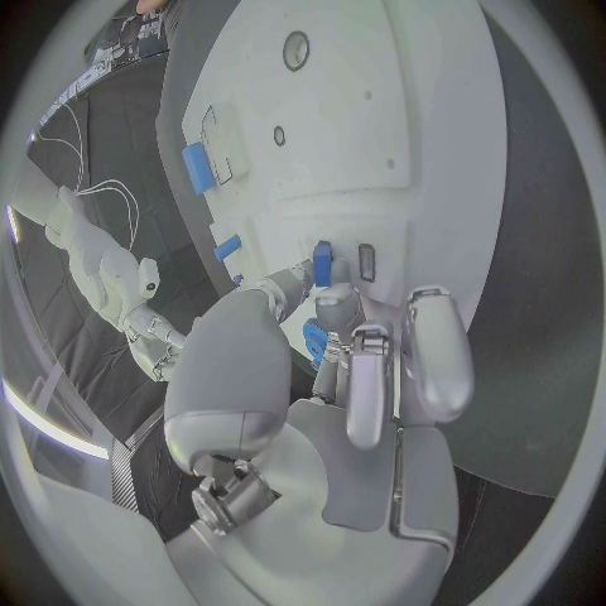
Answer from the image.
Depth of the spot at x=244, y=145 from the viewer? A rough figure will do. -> It's about 14 cm away.
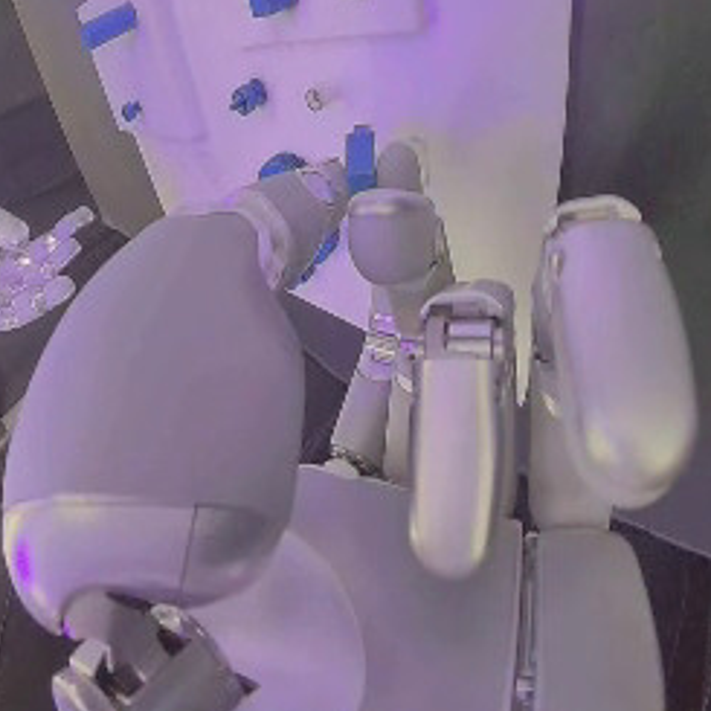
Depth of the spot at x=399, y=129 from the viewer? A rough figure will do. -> It's about 16 cm away.
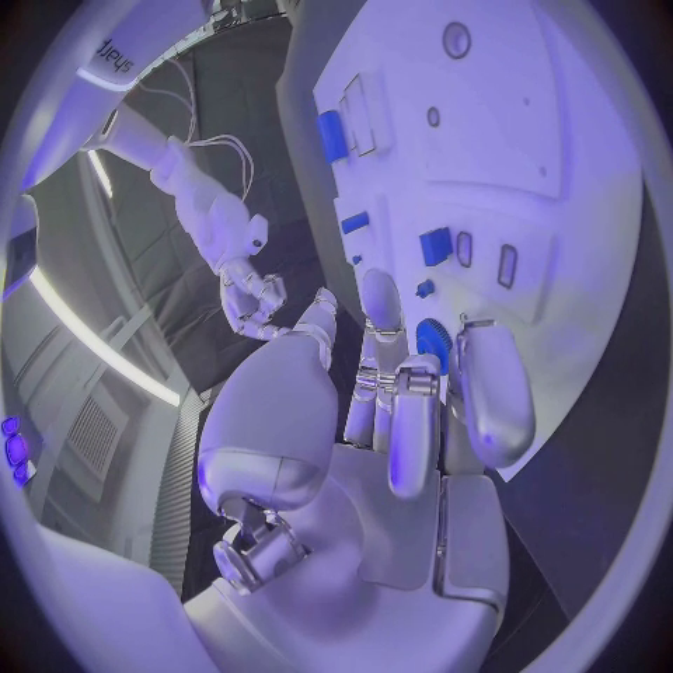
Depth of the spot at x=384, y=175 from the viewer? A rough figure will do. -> It's about 19 cm away.
